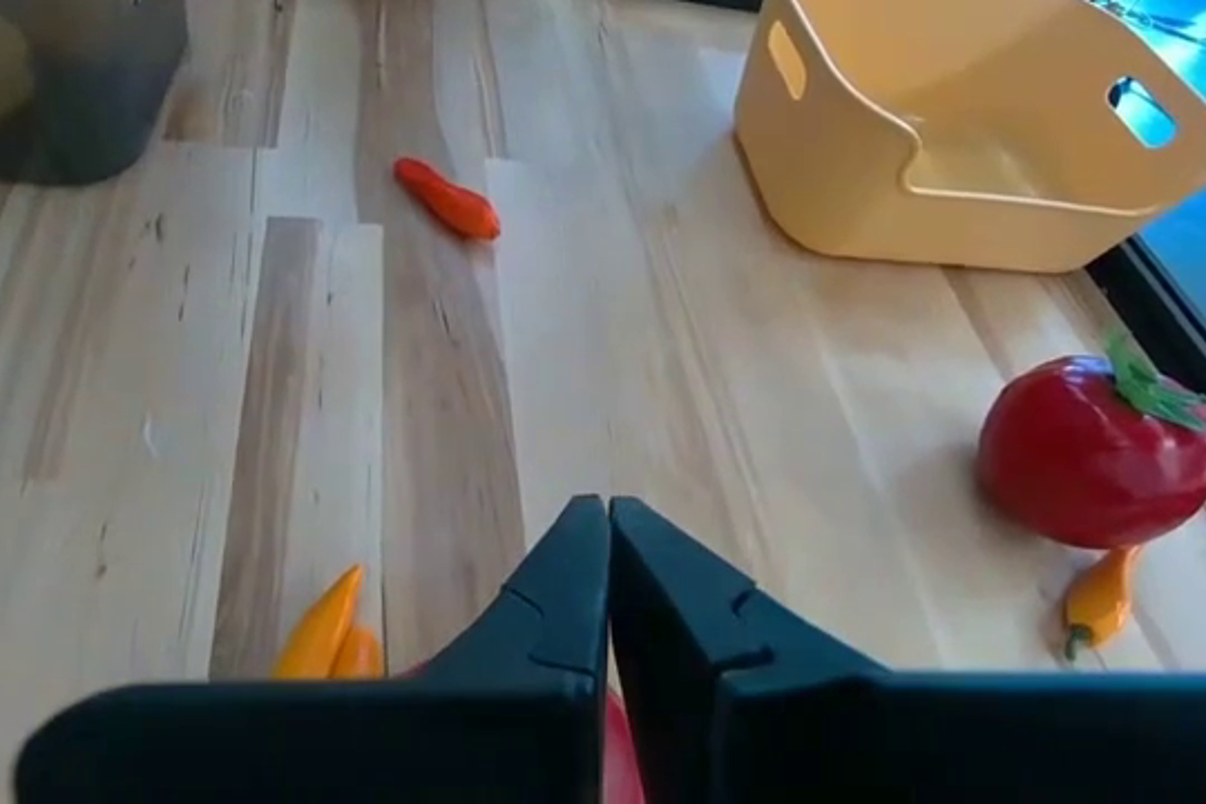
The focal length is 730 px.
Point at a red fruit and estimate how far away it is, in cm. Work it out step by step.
Location: (1099, 445)
Opposite edges: (1043, 532), (1156, 372)
Apparent size = √((1156 − 1043)² + (532 − 372)²) = 196 px
Real size ≈ 6.5 cm
Depth = focal length × real size ÷ apparent size = 730 × 6.5 ÷ 196 = 24.2 cm
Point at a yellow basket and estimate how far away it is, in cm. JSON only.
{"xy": [941, 146], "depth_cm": 41.1}
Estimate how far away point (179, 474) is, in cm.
21.4
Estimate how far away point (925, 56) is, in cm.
38.9
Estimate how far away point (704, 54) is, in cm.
42.1
